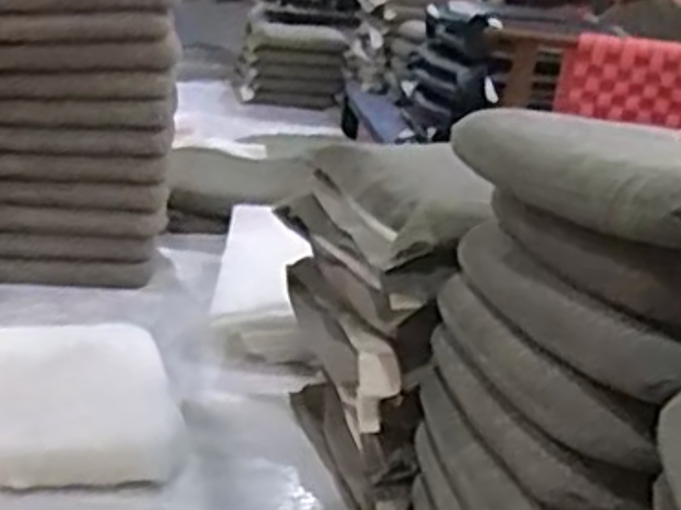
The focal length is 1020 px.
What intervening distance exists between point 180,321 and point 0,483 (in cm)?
69.7

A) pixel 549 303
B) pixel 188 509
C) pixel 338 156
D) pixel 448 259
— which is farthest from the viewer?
pixel 338 156

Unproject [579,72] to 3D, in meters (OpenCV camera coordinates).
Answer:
(0.493, -0.385, 2.235)

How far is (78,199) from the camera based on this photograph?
2181 millimetres

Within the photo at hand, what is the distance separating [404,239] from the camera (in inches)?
49.25

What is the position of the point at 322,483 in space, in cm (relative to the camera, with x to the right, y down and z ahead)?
(-3.0, 34.3, 155.1)

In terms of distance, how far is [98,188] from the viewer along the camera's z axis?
2.178m

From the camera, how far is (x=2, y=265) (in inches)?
86.97

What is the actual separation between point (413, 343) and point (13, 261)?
1.246m

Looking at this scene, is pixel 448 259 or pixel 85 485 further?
pixel 85 485

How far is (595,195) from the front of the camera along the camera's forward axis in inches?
32.63

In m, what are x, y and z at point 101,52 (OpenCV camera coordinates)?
(-0.495, -0.423, 2.068)

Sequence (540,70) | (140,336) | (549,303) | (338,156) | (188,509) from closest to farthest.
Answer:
(549,303), (188,509), (338,156), (140,336), (540,70)

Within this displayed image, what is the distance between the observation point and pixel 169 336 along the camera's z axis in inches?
80.30

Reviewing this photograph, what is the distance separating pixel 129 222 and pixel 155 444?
31.05 inches

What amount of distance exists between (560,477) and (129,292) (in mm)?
1453

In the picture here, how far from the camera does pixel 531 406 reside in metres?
0.947

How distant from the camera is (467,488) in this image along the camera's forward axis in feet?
3.391

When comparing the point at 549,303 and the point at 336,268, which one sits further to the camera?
the point at 336,268

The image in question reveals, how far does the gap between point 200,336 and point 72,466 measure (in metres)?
0.576

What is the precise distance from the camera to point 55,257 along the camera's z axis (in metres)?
2.218

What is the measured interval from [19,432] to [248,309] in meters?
0.546

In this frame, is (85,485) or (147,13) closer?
(85,485)
